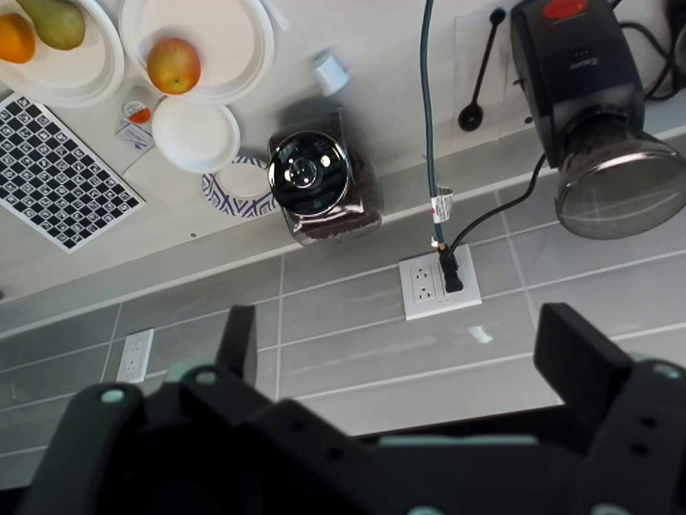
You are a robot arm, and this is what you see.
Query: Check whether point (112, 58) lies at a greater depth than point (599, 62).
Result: yes
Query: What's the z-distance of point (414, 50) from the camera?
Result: It's 696 millimetres away.
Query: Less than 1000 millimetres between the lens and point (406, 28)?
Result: yes
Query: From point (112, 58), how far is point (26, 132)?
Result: Straight line: 225 millimetres.
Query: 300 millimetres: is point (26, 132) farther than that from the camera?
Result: yes
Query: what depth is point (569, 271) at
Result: Roughly 734 millimetres from the viewpoint.
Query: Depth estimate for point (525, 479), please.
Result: 90 millimetres.
